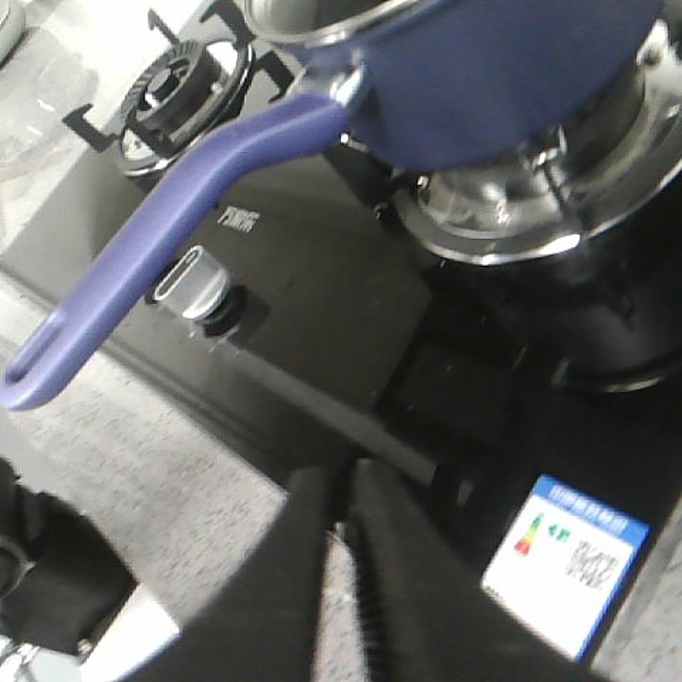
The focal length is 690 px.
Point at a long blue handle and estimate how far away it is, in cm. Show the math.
Position in the image: (172, 229)
Edge pixels: (0, 385), (320, 91)
Span in pixels = √((320 − 0)² + (385 − 91)²) = 435 px
True span ≈ 16.5 cm
Depth = focal length × true span ÷ span in pixels = 690 × 16.5 ÷ 435 = 26.2 cm
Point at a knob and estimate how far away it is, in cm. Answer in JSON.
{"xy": [192, 284], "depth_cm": 45.3}
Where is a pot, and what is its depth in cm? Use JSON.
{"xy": [498, 73], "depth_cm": 26.7}
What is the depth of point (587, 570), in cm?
25.5
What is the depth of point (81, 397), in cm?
52.1
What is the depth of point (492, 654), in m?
0.07
